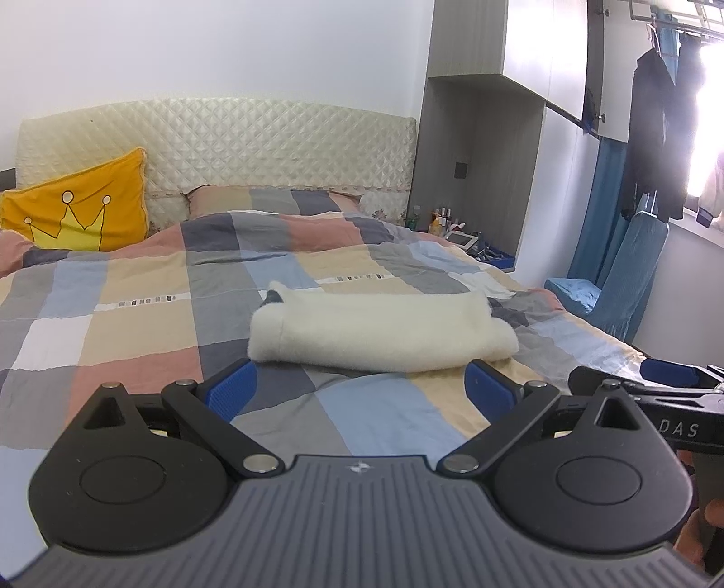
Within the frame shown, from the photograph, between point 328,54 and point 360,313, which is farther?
point 328,54

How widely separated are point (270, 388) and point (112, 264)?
0.650m

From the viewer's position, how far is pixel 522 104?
1.350 meters

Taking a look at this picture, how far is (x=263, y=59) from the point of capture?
1.134m

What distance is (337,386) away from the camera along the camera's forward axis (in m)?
0.519

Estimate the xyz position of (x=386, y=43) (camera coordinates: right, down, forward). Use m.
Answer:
(0.116, -1.159, 1.320)

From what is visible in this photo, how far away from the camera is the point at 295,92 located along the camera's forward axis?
1.250m

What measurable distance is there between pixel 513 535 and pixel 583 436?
3.5cm

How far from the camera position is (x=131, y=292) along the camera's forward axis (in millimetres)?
681

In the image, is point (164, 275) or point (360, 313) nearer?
point (360, 313)

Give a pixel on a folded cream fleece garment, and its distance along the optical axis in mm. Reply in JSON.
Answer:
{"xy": [380, 333], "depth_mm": 567}

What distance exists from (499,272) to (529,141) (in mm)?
782

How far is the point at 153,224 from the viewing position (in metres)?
1.088

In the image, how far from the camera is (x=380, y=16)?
1243mm

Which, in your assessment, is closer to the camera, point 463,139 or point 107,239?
point 107,239

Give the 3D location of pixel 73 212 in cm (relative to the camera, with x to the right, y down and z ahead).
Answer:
(-97.0, -24.9, 81.5)

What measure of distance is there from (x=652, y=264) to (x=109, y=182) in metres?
2.225

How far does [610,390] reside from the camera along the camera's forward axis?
0.080 m
